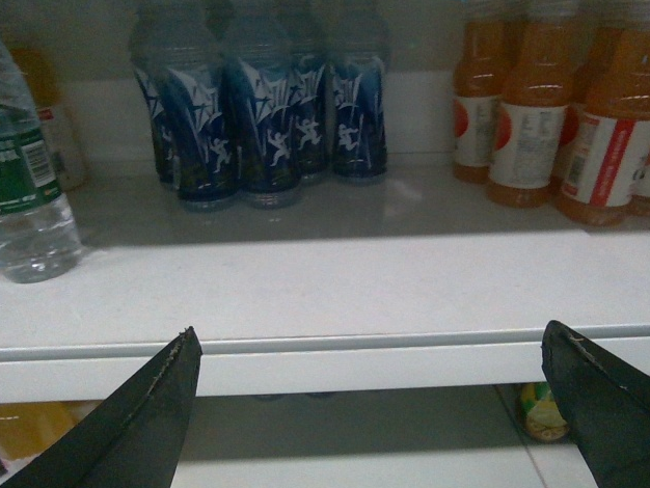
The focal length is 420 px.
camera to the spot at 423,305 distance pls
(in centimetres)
Around 30.0cm.
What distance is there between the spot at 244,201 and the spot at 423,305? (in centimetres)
Approximately 24.6cm.
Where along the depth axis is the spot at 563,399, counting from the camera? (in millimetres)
Somewhere near 90mm.
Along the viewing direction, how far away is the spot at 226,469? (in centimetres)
The spot at 226,469 sits about 50.5cm away.
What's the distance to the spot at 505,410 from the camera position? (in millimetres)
Depth: 553mm.
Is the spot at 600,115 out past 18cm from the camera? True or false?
True
